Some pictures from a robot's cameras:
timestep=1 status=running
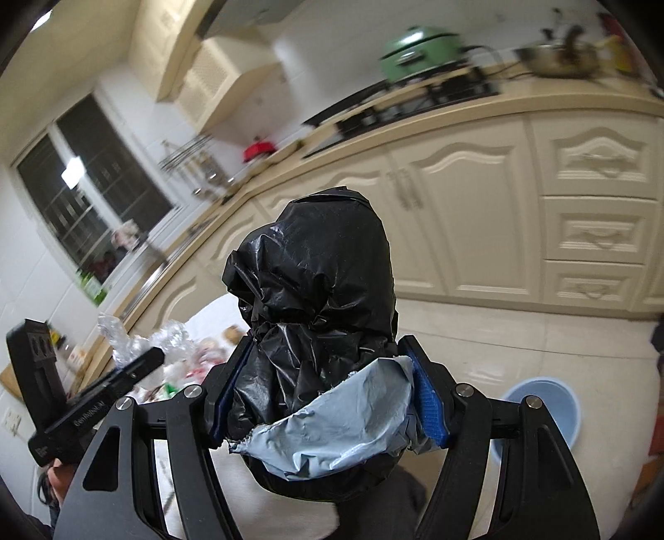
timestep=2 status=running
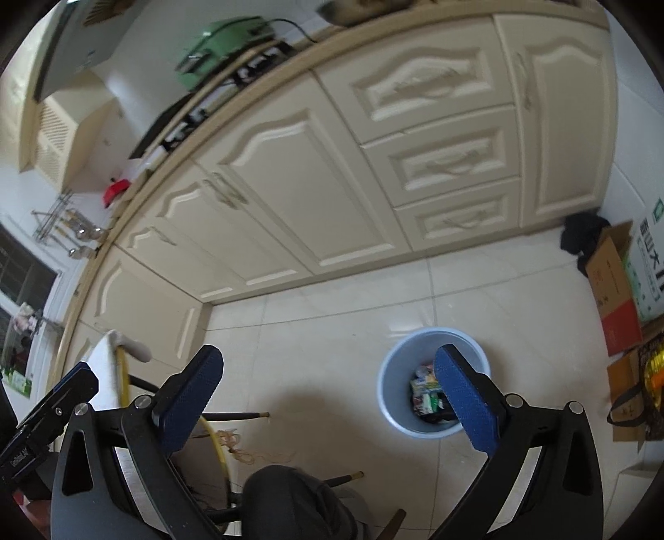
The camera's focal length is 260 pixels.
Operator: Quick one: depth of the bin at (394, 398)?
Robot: Its depth is about 54.3 centimeters.
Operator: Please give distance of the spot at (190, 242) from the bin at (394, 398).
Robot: That's roughly 87.3 centimeters.
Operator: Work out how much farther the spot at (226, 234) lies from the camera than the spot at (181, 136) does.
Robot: The spot at (226, 234) sits 22.8 centimeters further back.
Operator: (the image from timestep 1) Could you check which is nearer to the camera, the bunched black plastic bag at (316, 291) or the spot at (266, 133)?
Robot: The bunched black plastic bag at (316, 291), it seems.
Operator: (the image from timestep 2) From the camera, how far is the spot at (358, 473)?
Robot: 59.8 centimeters from the camera.
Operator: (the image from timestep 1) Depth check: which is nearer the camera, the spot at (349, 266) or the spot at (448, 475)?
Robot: The spot at (448, 475) is closer.
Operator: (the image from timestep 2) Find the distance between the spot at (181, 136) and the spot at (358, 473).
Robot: 116.5 centimeters or so.
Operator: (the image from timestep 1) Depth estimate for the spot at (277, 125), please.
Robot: It's 141.3 centimeters away.
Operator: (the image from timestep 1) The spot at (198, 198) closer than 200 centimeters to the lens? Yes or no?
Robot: yes
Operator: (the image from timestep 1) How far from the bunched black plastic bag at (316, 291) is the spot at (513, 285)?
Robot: Approximately 88.4 centimeters.
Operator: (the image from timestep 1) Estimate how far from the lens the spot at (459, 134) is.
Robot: Roughly 47.5 centimeters from the viewpoint.
